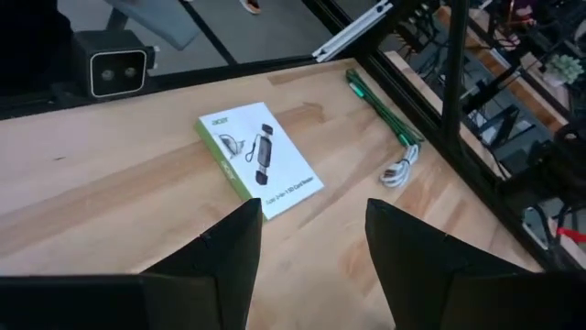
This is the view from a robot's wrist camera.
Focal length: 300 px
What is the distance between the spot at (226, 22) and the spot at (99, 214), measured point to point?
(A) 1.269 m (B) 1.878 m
B
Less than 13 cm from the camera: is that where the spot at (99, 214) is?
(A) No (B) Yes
A
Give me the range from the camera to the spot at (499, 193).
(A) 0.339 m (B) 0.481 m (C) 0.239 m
B
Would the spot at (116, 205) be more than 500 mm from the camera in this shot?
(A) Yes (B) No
B
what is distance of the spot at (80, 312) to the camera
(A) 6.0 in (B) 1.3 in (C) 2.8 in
B
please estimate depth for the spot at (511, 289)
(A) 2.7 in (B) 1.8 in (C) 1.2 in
B
